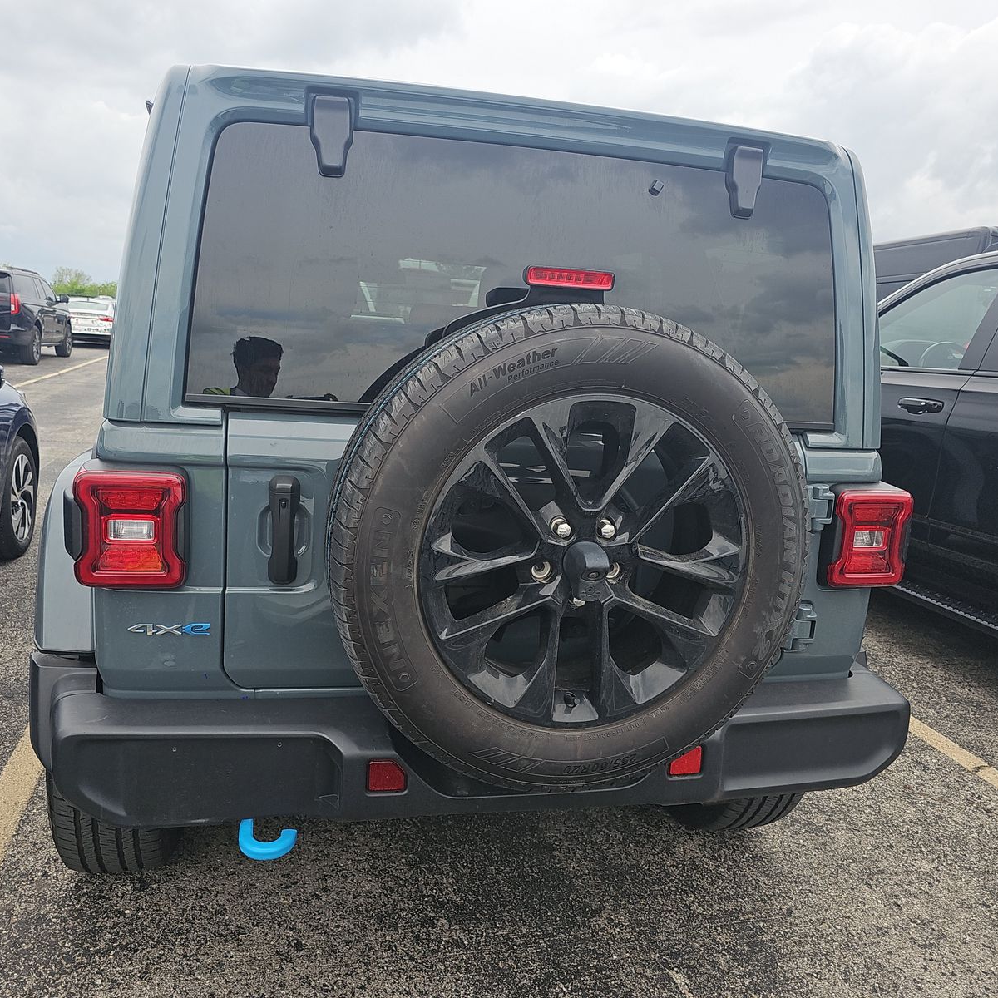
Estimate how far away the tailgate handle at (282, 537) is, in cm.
162.7
